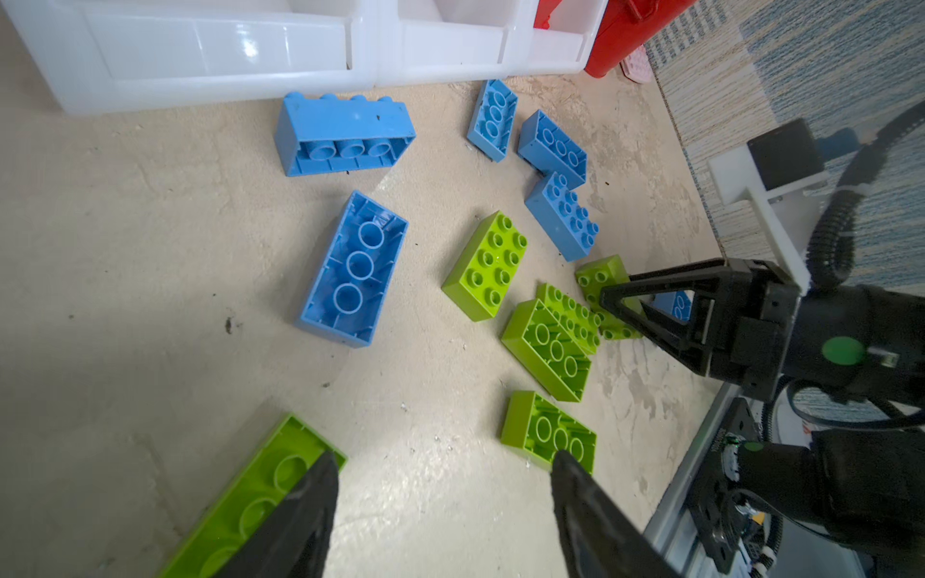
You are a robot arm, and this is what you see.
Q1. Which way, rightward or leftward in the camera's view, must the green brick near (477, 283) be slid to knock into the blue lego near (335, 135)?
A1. leftward

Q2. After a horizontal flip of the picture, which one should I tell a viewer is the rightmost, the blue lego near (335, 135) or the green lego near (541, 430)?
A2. the blue lego

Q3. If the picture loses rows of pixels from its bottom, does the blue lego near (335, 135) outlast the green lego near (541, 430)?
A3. yes

